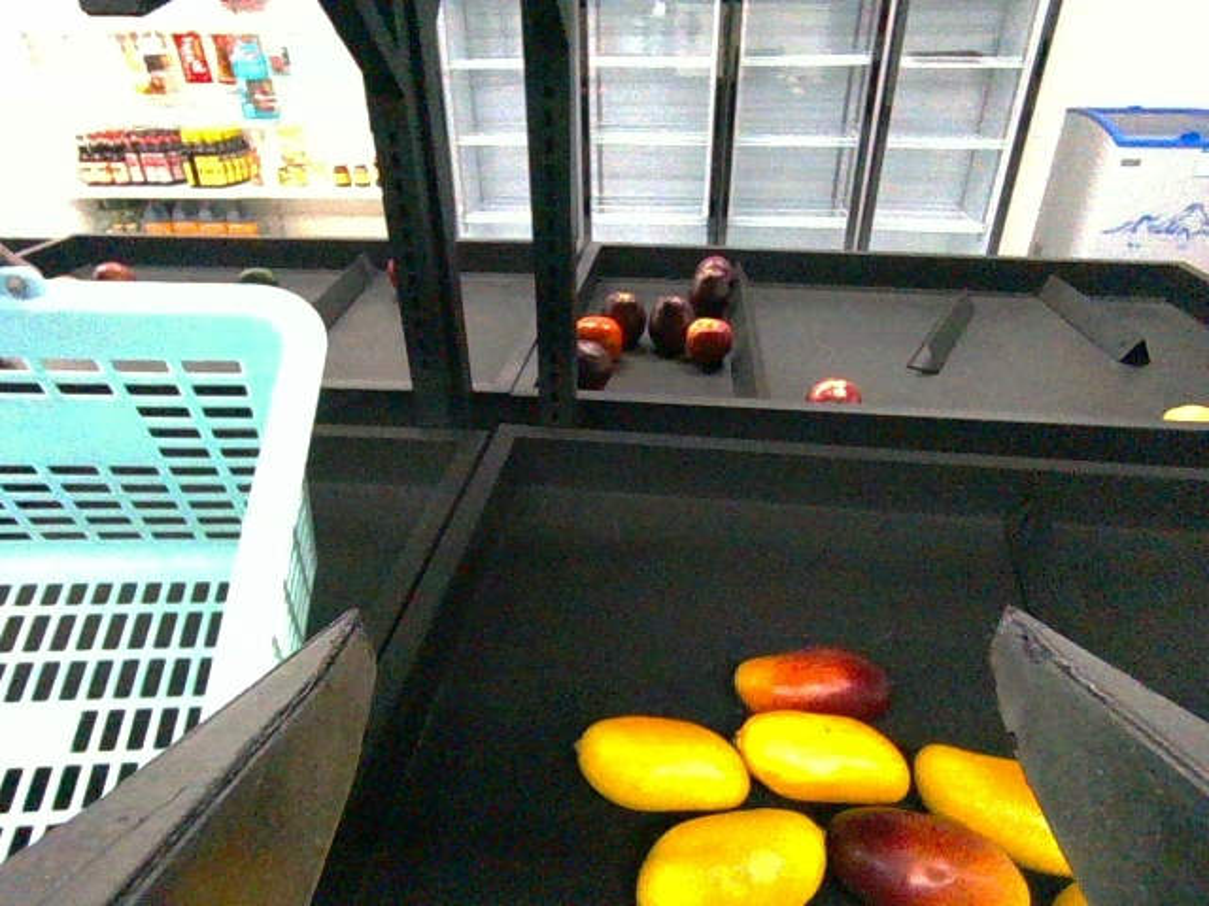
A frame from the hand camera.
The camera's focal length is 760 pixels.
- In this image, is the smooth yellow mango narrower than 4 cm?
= no
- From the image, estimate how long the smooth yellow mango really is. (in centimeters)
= 11.7
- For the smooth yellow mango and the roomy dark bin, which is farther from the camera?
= roomy dark bin
